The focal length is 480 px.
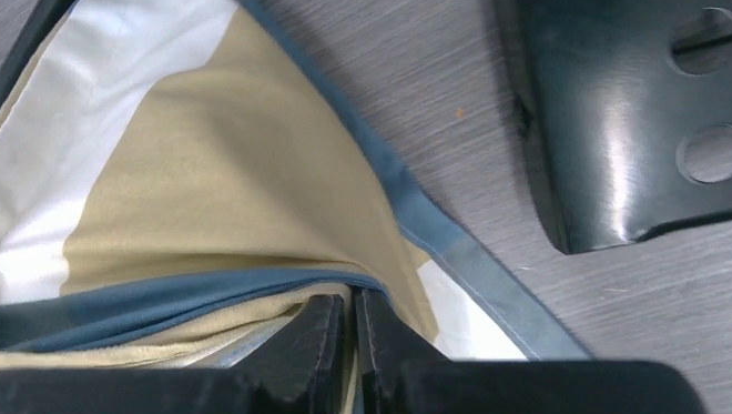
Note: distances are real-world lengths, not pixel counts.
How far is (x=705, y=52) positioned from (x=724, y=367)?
0.552 feet

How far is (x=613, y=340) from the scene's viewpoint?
259 mm

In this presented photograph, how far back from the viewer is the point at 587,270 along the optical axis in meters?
0.252

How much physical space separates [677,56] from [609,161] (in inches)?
1.81

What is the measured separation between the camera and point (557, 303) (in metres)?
0.260

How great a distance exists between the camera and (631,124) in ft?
0.650

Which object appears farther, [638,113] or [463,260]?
[463,260]

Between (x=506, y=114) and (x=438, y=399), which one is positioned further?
(x=506, y=114)

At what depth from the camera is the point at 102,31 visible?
231mm

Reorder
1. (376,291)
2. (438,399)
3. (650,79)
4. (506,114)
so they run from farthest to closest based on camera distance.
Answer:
(506,114), (650,79), (376,291), (438,399)

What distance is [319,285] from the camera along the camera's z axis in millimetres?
145

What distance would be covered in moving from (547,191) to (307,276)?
12.4cm

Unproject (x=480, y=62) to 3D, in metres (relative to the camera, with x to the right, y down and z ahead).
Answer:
(0.056, -0.070, 0.238)

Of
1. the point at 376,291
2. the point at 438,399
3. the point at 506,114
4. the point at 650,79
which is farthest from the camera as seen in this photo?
the point at 506,114

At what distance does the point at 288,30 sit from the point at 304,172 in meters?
0.092

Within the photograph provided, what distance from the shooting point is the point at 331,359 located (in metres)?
0.086

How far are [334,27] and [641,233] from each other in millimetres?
175

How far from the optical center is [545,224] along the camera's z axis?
0.772 ft

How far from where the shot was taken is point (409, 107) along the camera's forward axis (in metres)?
0.251

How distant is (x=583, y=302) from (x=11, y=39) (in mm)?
369

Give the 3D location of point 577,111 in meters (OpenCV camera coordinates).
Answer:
(0.088, -0.040, 0.202)

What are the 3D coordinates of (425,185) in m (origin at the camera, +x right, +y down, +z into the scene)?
(0.032, -0.011, 0.261)

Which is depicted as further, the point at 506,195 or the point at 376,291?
the point at 506,195
